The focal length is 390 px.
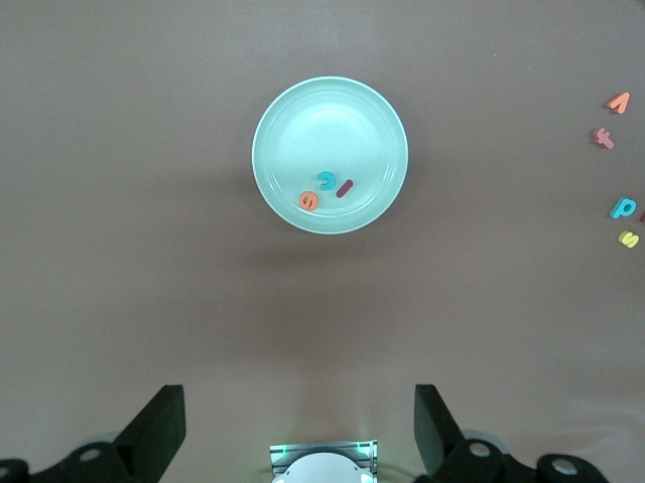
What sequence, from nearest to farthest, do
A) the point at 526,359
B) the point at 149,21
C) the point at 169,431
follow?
the point at 169,431
the point at 149,21
the point at 526,359

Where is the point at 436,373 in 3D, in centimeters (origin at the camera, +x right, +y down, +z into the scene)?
(18.7, 21.5, 65.3)

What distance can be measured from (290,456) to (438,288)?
41.1cm

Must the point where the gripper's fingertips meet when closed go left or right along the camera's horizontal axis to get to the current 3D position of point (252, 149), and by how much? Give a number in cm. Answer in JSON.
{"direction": "left", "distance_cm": 8.1}

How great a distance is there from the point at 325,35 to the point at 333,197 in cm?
19.8

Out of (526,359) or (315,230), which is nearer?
(315,230)

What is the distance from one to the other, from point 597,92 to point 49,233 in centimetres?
75.9

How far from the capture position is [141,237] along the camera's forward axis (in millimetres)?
546

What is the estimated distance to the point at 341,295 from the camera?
0.592 m

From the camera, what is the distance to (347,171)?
0.519 metres

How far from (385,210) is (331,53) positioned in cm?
20.6

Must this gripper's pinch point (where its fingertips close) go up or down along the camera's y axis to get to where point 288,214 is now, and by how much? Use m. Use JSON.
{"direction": "up", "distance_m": 0.104}

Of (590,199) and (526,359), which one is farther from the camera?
(526,359)

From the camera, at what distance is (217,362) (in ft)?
2.055

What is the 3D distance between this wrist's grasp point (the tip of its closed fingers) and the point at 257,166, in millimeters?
376

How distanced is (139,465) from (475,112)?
52.1 centimetres

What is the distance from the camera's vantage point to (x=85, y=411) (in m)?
0.649

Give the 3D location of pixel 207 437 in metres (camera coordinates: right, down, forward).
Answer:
(-0.208, 0.336, 0.681)

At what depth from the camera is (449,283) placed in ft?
1.945

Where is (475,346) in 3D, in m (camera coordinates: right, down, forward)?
(0.245, 0.165, 0.637)

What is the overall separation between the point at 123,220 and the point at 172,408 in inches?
18.36

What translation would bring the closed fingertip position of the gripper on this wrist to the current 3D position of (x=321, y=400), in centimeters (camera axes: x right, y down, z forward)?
(0.4, 20.2, 49.9)

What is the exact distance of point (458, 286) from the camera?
1.953 ft

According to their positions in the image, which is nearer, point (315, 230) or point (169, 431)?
point (169, 431)

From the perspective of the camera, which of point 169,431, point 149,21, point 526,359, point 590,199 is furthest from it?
point 526,359

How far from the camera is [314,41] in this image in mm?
468

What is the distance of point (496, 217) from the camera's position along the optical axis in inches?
21.97
